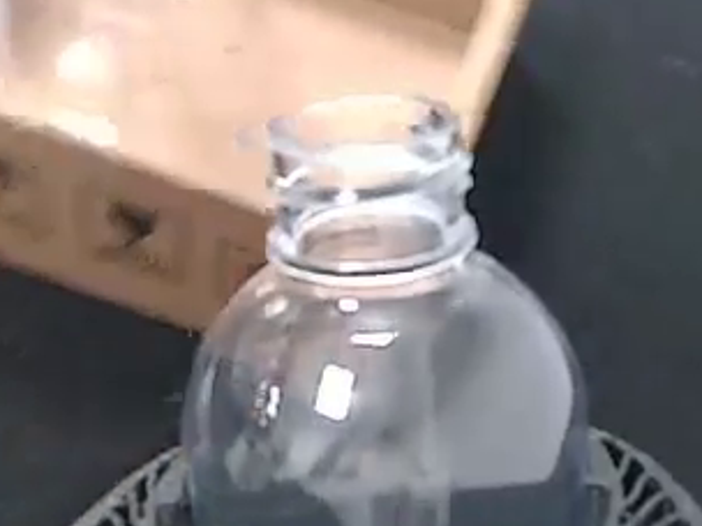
[request] Is the distance from the camera to the spot at pixel x=426, y=335 smaller than the distance from the camera to the spot at pixel x=45, y=95? Reply YES or NO.
[reply] YES
[request] Is the distance from the camera to the spot at pixel x=444, y=275 smaller than the distance from the camera to the spot at pixel x=647, y=324? Reply YES or NO.
[reply] YES
[request] Is the distance from the camera to the spot at pixel x=229, y=238 smaller than the distance from the camera to the spot at pixel x=305, y=423? Reply YES or NO.
[reply] NO
[request] How far from the spot at pixel x=45, y=95 is the spot at pixel x=229, y=238? Answer in m.
[reply] 0.094 m
[request] What's the z-distance of the spot at pixel x=486, y=314 from the camera? Answer in m.
[reply] 0.104 m
[request] Estimate how far the spot at pixel x=305, y=423 lies from the spot at pixel x=647, y=324 in the physical scene. Answer in m.
[reply] 0.179 m
[request] Measure how far the spot at pixel x=486, y=314 and the spot at pixel x=444, y=275 are from each other. Answer in m.
[reply] 0.006 m
